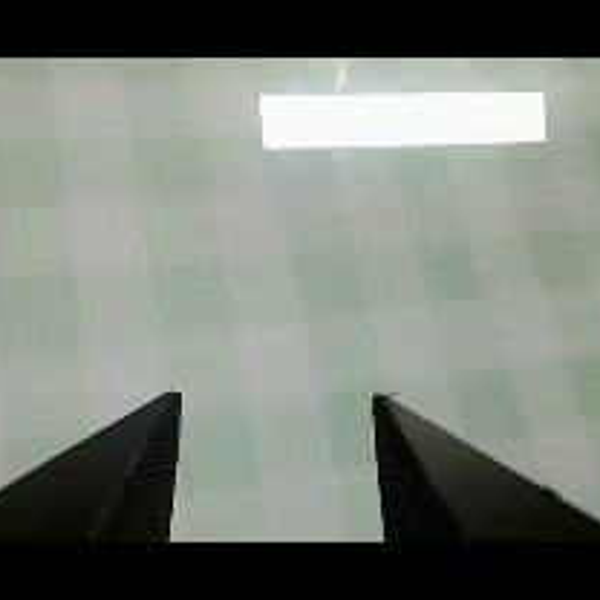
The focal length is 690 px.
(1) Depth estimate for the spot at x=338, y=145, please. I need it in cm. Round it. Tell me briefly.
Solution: Approximately 42cm.
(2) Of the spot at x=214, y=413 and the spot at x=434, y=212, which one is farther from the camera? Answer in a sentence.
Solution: The spot at x=434, y=212 is the farther one.
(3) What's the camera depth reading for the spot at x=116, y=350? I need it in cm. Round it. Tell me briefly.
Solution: Maybe 34cm.
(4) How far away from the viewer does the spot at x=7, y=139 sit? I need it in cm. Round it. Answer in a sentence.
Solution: It's about 36cm away.
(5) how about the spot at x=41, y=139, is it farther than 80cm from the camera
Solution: no
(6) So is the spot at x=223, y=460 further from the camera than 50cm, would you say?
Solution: no
